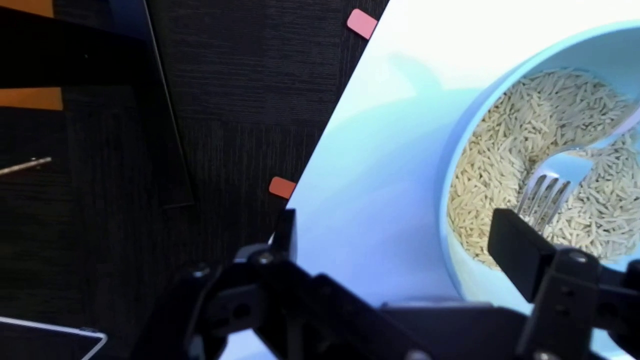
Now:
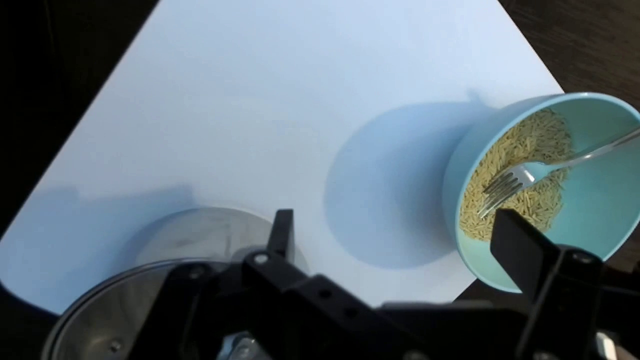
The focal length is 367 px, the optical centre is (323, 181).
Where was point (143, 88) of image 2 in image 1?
[330, 192]
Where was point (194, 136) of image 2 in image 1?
[388, 232]
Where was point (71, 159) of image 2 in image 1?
hidden
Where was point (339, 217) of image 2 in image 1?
hidden
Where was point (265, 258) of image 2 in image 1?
on the gripper
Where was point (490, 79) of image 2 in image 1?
out of view
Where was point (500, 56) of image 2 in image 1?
out of view
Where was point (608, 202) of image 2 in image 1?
out of view
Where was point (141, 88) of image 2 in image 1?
[328, 192]
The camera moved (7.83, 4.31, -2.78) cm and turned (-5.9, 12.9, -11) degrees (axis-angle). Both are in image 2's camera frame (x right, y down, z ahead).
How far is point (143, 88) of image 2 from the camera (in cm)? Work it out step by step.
In image 1: (330, 192)
Lens distortion: small
Corrected for the turn = (330, 192) rotated by (5.9, -12.9, 11) degrees = (248, 147)
Disparity in x = 248 - 143 = 105 px
Pixels from centre = 248 - 323 = -75 px
Depth = (focal length × move right - pixels from centre × move ahead) / disparity = (367 × 7.83 - (-75) × (-2.78)) / 105 = (2873.61 - 208.5) / 105 = 2665.11 / 105 = 25.4 cm
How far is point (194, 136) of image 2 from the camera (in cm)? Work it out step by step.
In image 1: (388, 232)
Lens distortion: small
Corrected for the turn = (388, 232) rotated by (5.9, -12.9, 11) degrees = (298, 197)
Disparity in x = 298 - 194 = 104 px
Pixels from centre = 298 - 323 = -25 px
Depth = (focal length × move right - pixels from centre × move ahead) / disparity = (367 × 7.83 - (-25) × (-2.78)) / 104 = (2873.61 - 69.5) / 104 = 2804.11 / 104 = 27.0 cm
